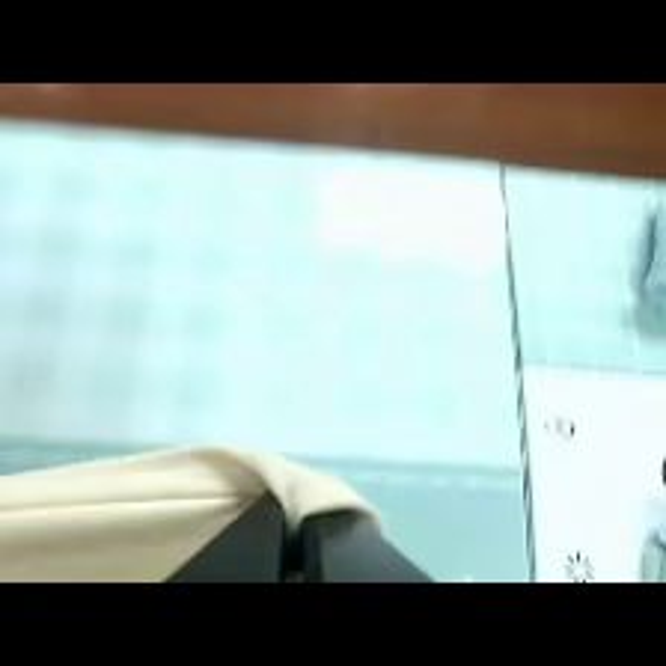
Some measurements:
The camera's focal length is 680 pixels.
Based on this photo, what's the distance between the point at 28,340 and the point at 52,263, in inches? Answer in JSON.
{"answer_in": 3.5}

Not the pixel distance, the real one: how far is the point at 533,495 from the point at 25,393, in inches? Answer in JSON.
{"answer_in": 19.7}

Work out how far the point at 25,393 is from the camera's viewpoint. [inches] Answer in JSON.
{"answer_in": 25.6}

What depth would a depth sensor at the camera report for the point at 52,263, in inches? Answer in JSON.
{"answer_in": 27.8}

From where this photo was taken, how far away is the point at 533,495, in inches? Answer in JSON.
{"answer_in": 26.1}

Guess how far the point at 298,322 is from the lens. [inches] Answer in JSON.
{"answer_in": 27.9}

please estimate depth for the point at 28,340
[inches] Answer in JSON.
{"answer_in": 26.5}

